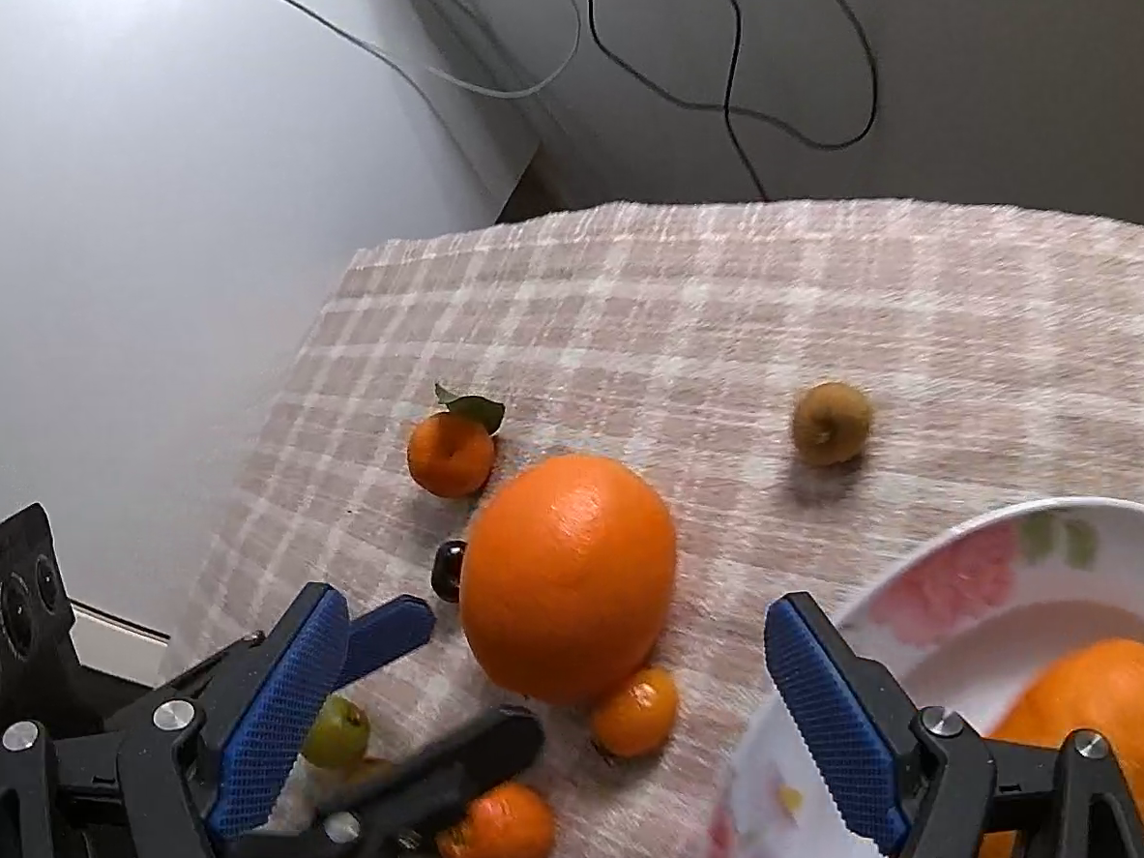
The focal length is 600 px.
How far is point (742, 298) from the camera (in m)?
0.236
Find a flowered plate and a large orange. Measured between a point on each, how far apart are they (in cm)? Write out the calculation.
Flowered plate: pixel (1021, 585), depth ~ 11.7 cm
Large orange: pixel (571, 555), depth ~ 15.5 cm
Gap across the image ~ 11.9 cm
Depth gap = 15.5 - 11.7 = 3.8 cm
Total distance = sqrt(gap across the image**2 + depth gap**2) = sqrt(11.9**2 + 3.8**2) = 12.5 cm
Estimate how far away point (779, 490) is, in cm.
19.2
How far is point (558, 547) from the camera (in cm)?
15.6
